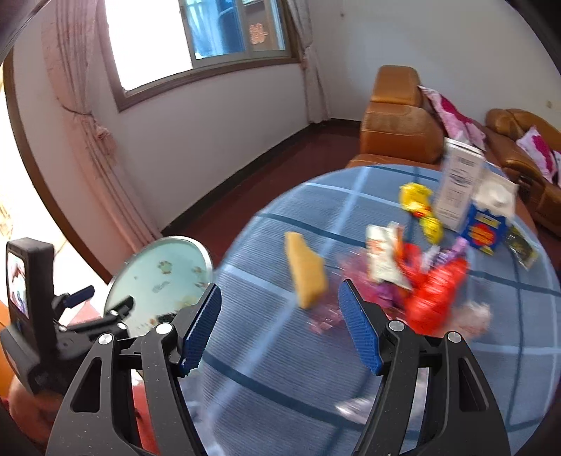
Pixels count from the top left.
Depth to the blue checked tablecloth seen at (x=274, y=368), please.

17.1 centimeters.

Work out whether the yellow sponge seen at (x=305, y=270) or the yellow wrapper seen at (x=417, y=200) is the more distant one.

The yellow wrapper.

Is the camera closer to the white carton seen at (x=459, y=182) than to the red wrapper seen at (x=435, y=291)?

Nope.

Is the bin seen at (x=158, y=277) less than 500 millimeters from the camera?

Yep.

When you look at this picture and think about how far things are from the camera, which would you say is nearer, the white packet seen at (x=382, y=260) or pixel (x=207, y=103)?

The white packet seen at (x=382, y=260).

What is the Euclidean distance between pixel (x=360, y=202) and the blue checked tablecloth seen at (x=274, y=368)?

27.3 centimeters.

